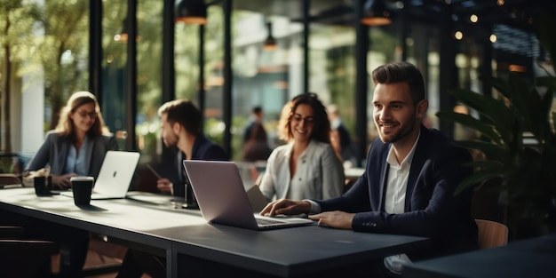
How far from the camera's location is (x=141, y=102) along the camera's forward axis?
23.6ft

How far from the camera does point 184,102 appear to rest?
464 centimetres

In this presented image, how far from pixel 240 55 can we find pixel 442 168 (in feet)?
31.1

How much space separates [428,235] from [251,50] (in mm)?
9794

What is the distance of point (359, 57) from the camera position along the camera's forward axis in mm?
8734

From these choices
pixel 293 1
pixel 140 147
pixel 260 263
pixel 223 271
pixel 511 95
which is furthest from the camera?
pixel 293 1

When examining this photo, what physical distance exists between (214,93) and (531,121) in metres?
8.13

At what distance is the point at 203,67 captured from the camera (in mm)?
8812

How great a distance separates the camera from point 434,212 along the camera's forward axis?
2.32m

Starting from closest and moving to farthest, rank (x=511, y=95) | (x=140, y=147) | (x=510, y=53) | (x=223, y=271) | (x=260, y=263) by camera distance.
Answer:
(x=511, y=95), (x=260, y=263), (x=223, y=271), (x=140, y=147), (x=510, y=53)

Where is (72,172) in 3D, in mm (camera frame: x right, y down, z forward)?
(-1619, 266, 5055)

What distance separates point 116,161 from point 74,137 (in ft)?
4.40

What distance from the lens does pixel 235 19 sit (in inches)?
393

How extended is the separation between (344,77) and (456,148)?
9768 millimetres

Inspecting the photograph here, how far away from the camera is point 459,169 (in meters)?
2.48

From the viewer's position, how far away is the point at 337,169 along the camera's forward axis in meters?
4.01

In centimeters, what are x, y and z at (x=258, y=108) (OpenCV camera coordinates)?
(-36, -55, 1166)

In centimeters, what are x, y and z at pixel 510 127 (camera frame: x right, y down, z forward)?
(47, -2, 130)

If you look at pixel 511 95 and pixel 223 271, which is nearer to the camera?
pixel 511 95

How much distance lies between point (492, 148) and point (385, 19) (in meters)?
7.07

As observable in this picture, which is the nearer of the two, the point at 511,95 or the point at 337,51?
the point at 511,95

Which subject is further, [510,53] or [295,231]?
[510,53]

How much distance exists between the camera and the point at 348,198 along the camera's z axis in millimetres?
2920
